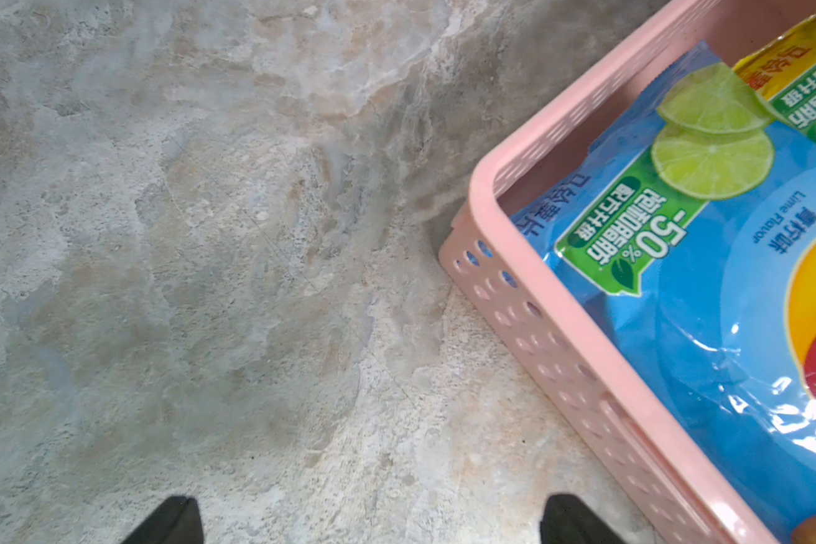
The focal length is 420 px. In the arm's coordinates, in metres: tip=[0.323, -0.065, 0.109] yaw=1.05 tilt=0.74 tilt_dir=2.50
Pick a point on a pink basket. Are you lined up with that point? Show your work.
Pink basket: at (649, 444)
Going straight down, the gripper lands at: (349, 457)
Offset right in the picture ~ 0.091 m
Offset up in the picture ~ 0.010 m
Picture right, in the arm's axes = (cos(yaw), sin(yaw)) = (cos(1.05), sin(1.05)) = (0.498, 0.867)
Picture up, in the arm's axes = (-sin(yaw), cos(yaw)) = (-0.867, 0.498)
Move = offset right * picture right + offset up * picture up = 0.091 * (0.498, 0.867) + 0.010 * (-0.867, 0.498) = (0.037, 0.084) m
Goal = tip + move = (0.323, -0.065) + (0.037, 0.084) = (0.360, 0.019) m
Length of the move = sqrt(0.037**2 + 0.084**2) = 0.092 m
Lined up (within 0.02 m)? 0.092 >= 0.02, so no
